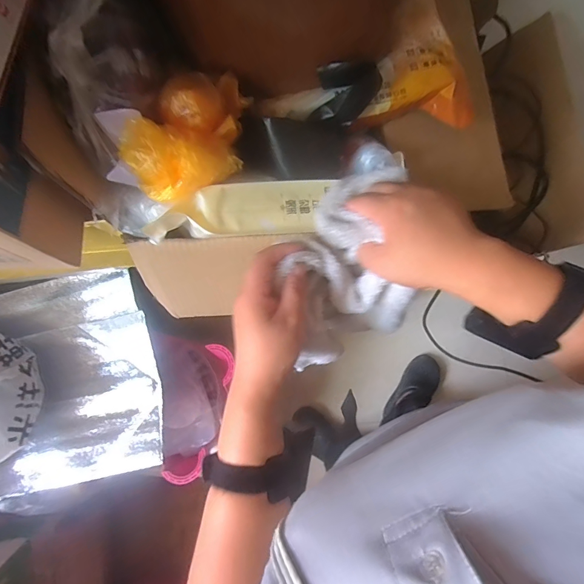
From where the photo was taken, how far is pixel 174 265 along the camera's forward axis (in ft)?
1.491

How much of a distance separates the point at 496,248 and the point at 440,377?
103.6 centimetres

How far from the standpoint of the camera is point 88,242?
19.89 inches

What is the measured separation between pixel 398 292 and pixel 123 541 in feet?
3.254

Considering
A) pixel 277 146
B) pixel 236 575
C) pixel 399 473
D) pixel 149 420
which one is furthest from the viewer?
pixel 149 420

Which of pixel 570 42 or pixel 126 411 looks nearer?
pixel 126 411

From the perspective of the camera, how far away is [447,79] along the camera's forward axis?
0.407 meters

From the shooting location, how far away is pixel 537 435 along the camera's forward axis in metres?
0.198

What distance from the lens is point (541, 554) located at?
0.164 meters

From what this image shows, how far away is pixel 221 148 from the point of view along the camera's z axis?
1.158ft

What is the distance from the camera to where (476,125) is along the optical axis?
45.7cm

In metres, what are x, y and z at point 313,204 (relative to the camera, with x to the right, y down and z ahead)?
(0.022, -0.090, 0.399)

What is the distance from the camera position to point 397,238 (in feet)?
1.099

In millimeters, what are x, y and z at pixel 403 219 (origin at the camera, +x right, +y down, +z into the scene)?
(93, -61, 326)

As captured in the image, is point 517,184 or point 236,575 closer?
point 236,575

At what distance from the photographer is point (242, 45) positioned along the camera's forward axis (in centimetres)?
40.8

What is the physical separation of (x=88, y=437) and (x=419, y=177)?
727 mm

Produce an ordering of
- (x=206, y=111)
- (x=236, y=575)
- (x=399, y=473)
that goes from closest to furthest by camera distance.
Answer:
(x=399, y=473) → (x=236, y=575) → (x=206, y=111)

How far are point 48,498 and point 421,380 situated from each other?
102.5 cm

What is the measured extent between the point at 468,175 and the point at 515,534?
15.56 inches

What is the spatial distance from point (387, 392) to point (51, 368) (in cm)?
96.3

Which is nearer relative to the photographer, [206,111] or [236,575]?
[236,575]

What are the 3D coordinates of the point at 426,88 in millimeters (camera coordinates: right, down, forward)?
(142, -215, 409)
